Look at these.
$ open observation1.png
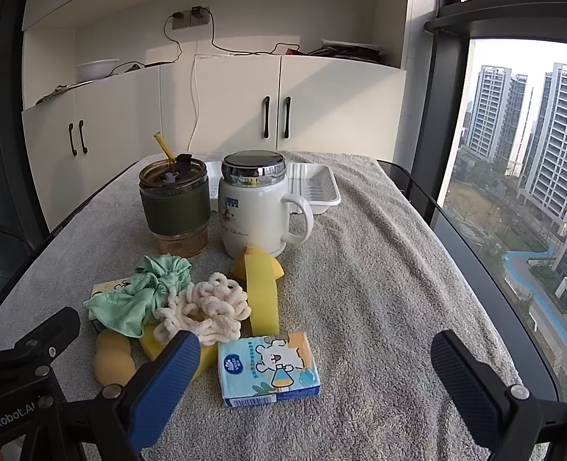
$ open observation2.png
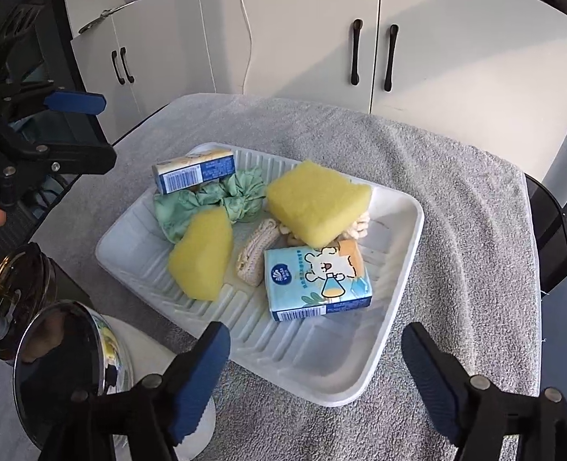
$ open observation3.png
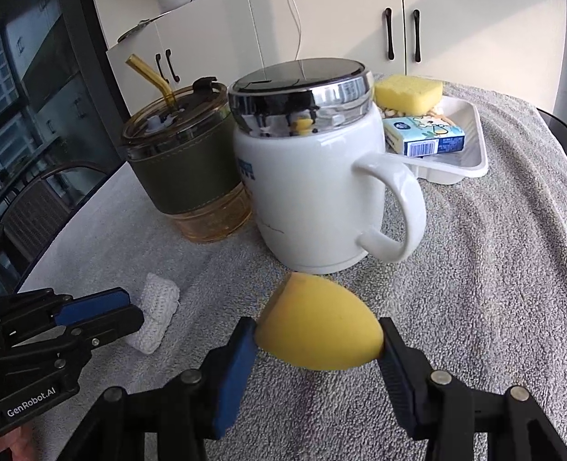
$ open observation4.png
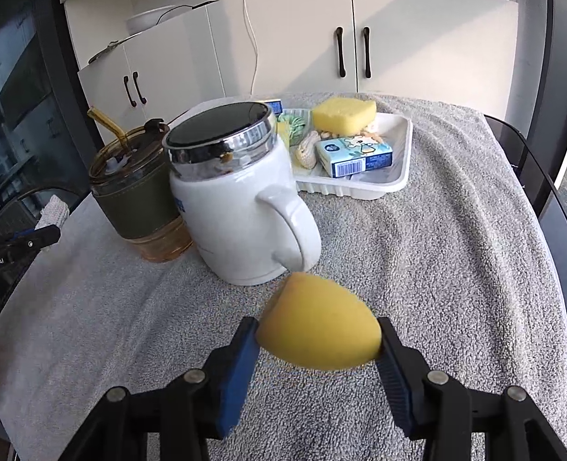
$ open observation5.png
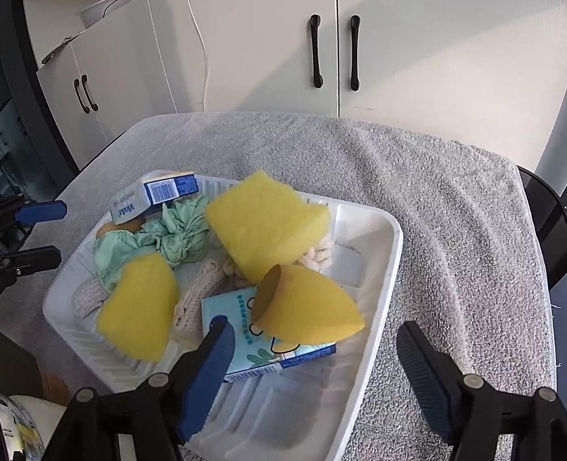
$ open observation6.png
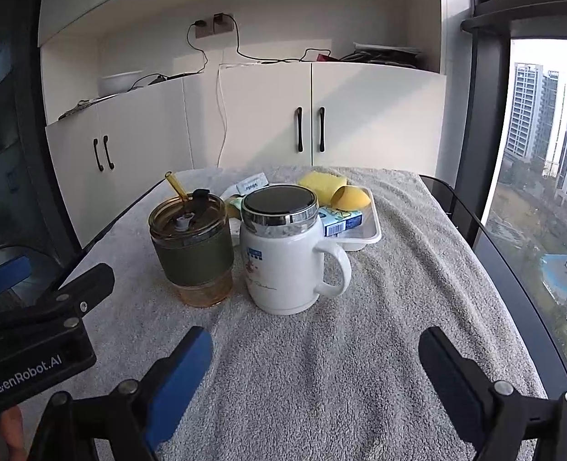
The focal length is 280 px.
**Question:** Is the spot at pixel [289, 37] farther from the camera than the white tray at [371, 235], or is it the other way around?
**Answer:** Farther: the spot at pixel [289, 37]

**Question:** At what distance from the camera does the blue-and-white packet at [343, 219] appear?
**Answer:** 16.4 inches from the camera.

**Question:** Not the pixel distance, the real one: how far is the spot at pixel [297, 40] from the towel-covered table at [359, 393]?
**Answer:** About 47.0 inches, straight-line.

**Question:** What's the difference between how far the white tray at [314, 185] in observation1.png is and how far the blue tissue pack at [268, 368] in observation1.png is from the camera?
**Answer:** The white tray at [314, 185] in observation1.png is farther by 14.3 inches.

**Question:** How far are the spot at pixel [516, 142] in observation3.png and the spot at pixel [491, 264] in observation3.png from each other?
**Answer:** Just about 8.9 inches.

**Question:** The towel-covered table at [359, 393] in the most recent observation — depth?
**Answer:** The depth is 8.2 inches.

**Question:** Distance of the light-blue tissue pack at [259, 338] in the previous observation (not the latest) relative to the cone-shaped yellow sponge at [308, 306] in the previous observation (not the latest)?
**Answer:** ~1.8 inches

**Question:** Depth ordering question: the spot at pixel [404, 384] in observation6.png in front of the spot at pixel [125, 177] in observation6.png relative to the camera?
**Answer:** yep

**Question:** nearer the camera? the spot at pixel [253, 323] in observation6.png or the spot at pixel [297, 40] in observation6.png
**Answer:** Should be the spot at pixel [253, 323] in observation6.png.

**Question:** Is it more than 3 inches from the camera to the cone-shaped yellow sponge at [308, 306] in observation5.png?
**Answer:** yep

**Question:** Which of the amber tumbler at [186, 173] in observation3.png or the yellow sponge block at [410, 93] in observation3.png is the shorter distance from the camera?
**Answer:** That would be the amber tumbler.

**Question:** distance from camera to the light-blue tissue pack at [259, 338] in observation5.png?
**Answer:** Maybe 5.9 inches.

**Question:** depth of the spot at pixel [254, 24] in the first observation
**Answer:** About 38.1 inches from the camera.

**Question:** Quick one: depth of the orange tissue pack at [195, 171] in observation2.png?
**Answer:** About 9.5 inches.

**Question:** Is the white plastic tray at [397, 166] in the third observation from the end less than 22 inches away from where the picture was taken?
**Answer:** yep

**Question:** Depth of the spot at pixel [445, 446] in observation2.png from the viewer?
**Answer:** Maybe 4.9 inches.

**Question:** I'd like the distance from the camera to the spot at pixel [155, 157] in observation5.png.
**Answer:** About 14.9 inches.

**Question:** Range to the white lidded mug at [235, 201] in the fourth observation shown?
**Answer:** The white lidded mug at [235, 201] in the fourth observation shown sits about 6.5 inches away.

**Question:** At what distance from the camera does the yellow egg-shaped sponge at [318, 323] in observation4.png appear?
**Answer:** Somewhere near 3.7 inches.

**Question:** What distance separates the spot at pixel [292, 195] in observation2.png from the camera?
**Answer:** Looks like 8.6 inches.

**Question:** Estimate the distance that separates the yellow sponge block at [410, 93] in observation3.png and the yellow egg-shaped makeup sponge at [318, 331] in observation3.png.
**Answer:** Around 10.7 inches, point to point.

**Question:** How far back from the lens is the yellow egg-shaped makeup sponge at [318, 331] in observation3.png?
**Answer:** Roughly 3.7 inches from the viewpoint.

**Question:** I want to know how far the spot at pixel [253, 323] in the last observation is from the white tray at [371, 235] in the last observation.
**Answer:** It comes to 8.1 inches.

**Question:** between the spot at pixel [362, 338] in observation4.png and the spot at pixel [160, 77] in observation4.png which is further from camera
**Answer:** The spot at pixel [160, 77] in observation4.png is the farther one.

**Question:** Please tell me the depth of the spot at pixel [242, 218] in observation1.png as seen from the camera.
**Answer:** That's 12.3 inches.

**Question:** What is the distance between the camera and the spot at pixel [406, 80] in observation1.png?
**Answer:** The camera is 28.5 inches from the spot at pixel [406, 80] in observation1.png.

